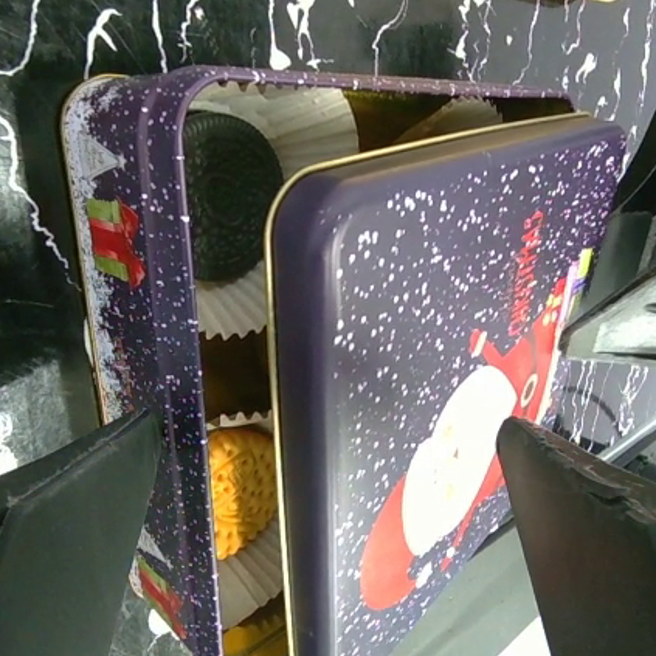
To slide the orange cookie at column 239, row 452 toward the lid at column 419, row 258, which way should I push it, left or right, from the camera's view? right
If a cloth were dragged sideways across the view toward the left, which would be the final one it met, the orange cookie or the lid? the orange cookie
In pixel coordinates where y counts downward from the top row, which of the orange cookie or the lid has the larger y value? the orange cookie
